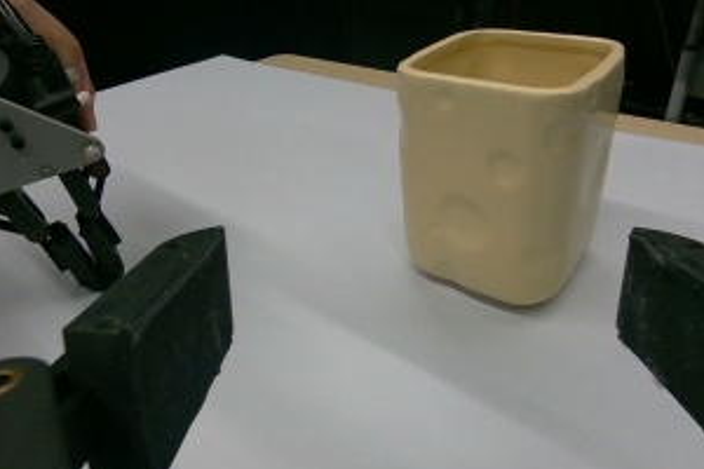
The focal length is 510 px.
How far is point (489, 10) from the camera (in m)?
1.957
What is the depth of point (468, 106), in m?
0.200
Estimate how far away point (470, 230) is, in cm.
23.0
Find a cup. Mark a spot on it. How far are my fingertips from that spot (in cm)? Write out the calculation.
Where the fingertips would meet: at (419, 260), depth ≈ 11.2 cm
Cup: at (510, 94), depth ≈ 18.7 cm
Forward = object depth - fingertip depth = 18.7 - 11.2 = 7.5 cm
Right of the fingertips ≈ 4.0 cm
Down from the fingertips ≈ -5.5 cm
Straight-line distance = √(forward² + right² + down²) = √(7.5² + 4.0² + (-5.5)²) = 10.1 cm
